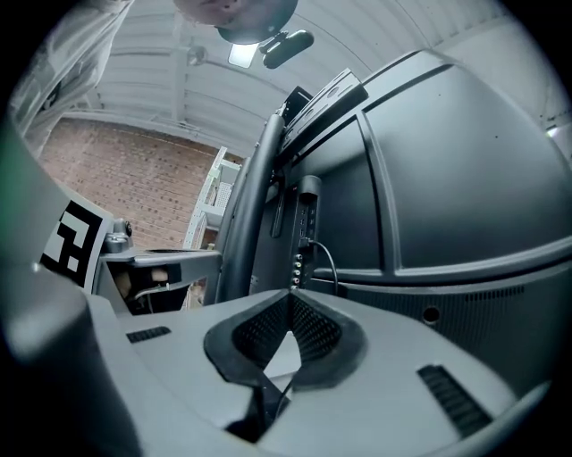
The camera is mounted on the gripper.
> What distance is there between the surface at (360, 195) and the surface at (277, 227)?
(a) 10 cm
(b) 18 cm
b
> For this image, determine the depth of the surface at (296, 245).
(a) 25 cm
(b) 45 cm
a
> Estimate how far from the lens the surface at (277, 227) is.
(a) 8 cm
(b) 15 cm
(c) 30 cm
c
